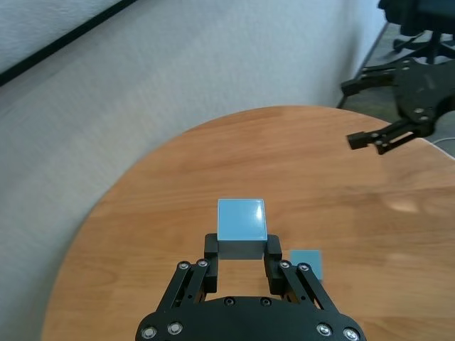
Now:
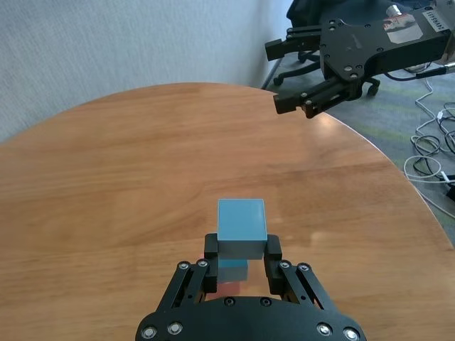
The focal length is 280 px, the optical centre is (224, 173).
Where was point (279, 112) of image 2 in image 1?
[352, 148]
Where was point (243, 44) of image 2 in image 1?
[328, 46]
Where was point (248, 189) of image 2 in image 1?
[326, 209]
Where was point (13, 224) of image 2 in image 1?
[145, 229]
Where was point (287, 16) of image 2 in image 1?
[379, 6]
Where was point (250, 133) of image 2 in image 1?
[330, 155]
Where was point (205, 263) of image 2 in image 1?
on the gripper
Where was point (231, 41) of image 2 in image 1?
[315, 47]
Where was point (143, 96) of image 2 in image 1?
[234, 122]
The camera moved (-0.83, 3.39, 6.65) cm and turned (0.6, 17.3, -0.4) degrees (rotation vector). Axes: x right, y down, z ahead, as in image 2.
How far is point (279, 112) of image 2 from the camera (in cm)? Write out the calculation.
In image 1: (352, 148)
Lens distortion: small
With the camera's turn undone = (352, 148) rotated by (-0.6, -17.3, 0.4) degrees = (260, 153)
Shift in y = 153 − 112 = 41 px
Pixels from centre = 153 − 173 = -20 px
Depth = (focal length × move down − pixels from centre × move ahead) / shift = (280 × 3.39 − (-20) × 6.65) / 41 = (949.2 − (-133)) / 41 = 1082.2 / 41 = 26.4 cm
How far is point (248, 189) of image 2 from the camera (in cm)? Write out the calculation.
In image 1: (326, 209)
Lens distortion: small
With the camera's turn undone = (326, 209) rotated by (-0.6, -17.3, 0.4) degrees = (237, 210)
Shift in y = 210 − 189 = 21 px
Pixels from centre = 210 − 173 = 37 px
Depth = (focal length × move down − pixels from centre × move ahead) / shift = (280 × 3.39 − 37 × 6.65) / 21 = (949.2 − 246.05) / 21 = 703.15 / 21 = 33.5 cm
